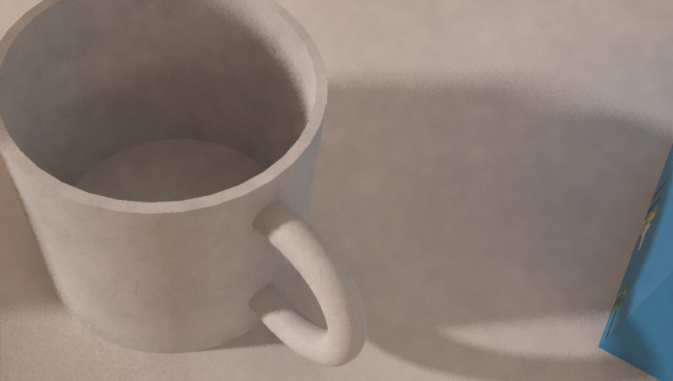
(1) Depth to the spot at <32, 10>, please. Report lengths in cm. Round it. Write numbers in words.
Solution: Nineteen centimetres.
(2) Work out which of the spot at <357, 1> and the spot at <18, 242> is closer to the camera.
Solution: The spot at <18, 242>.
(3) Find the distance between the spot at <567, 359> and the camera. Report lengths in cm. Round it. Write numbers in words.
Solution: Twenty-four centimetres.
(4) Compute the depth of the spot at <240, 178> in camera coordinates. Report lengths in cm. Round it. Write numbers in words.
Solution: Twenty-six centimetres.
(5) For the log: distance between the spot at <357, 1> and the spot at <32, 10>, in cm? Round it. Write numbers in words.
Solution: Seventeen centimetres.
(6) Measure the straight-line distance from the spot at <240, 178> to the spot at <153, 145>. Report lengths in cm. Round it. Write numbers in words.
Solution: Three centimetres.
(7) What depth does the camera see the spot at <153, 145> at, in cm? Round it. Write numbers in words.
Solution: Twenty-six centimetres.
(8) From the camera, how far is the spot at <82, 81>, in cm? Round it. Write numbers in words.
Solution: Twenty-two centimetres.
